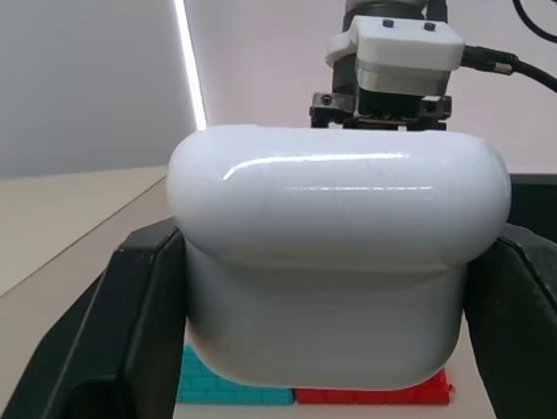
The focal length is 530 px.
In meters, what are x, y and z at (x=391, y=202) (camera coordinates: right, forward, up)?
(0.016, 0.074, 0.001)

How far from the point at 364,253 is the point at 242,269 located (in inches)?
0.79

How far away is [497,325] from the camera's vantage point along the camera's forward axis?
0.08 m

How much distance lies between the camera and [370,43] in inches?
9.04

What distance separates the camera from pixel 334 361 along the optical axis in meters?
0.09

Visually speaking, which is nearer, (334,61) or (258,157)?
(258,157)

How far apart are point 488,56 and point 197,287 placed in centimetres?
23.4

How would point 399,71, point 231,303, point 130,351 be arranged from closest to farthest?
point 130,351 < point 231,303 < point 399,71

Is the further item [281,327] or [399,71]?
[399,71]

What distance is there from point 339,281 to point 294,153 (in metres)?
0.02

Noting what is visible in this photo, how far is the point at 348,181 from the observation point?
75 millimetres

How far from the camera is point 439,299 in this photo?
0.282ft

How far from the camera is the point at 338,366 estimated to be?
93 millimetres

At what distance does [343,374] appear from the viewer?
0.310 ft

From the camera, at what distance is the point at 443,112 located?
257 millimetres

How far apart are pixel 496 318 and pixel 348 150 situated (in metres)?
0.04

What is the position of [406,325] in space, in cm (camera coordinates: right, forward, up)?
(2.1, 8.8, -1.9)

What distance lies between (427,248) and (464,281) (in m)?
0.02

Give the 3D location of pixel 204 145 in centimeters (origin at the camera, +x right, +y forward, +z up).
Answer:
(-1.1, 7.9, 1.0)

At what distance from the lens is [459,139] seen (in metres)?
0.08

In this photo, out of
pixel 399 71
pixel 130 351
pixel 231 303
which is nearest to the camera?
pixel 130 351

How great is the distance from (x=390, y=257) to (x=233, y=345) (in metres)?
0.03
